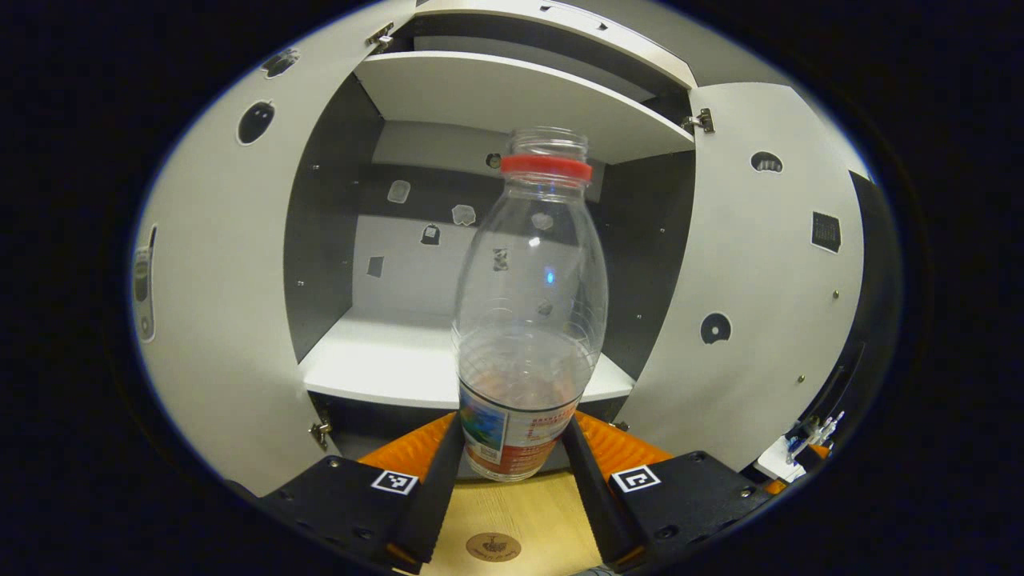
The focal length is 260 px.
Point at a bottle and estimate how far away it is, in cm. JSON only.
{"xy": [531, 297], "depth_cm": 7.5}
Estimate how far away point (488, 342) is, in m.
0.082
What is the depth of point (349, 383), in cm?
23.4
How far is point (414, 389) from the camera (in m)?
0.263
